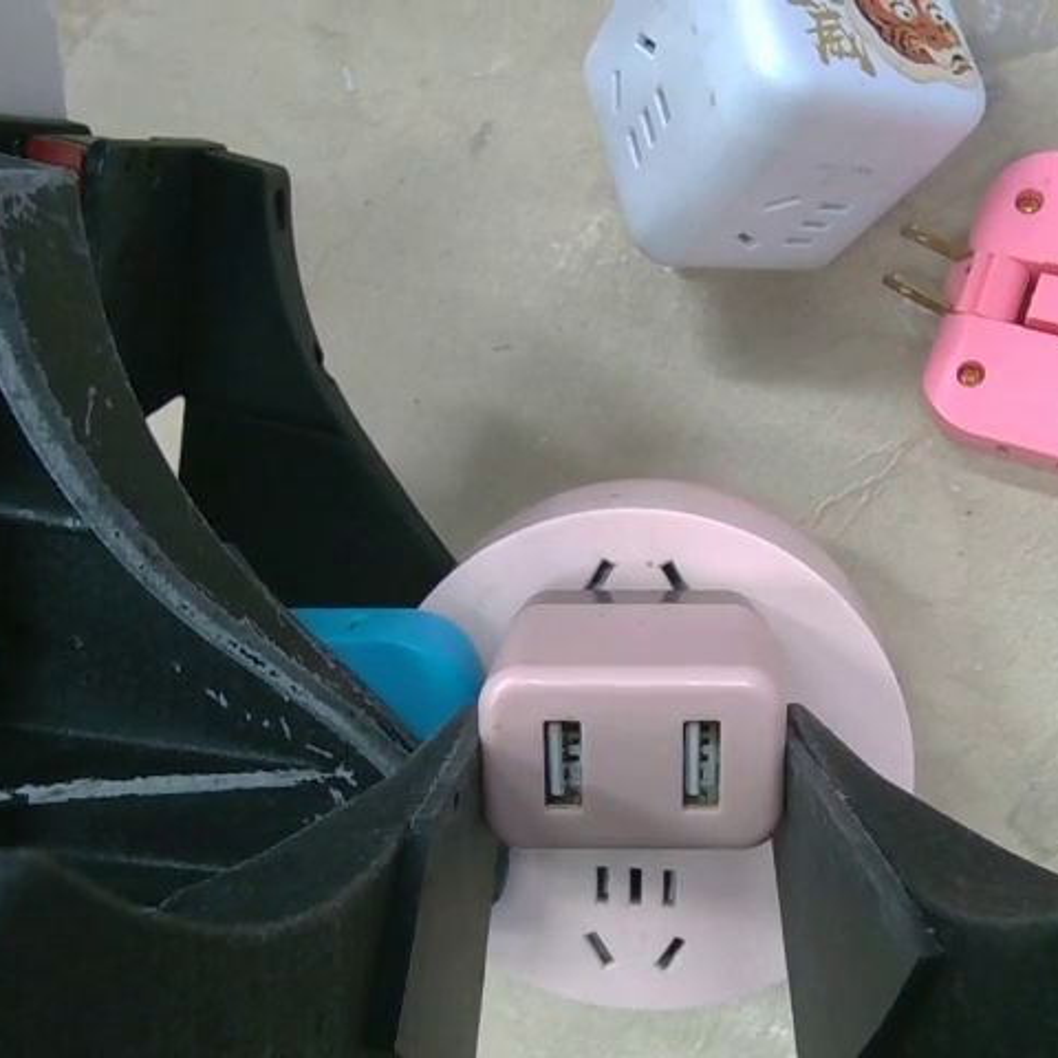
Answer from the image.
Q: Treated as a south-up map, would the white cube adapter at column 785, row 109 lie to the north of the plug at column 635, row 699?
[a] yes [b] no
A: b
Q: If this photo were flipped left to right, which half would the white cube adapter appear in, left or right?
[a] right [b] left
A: b
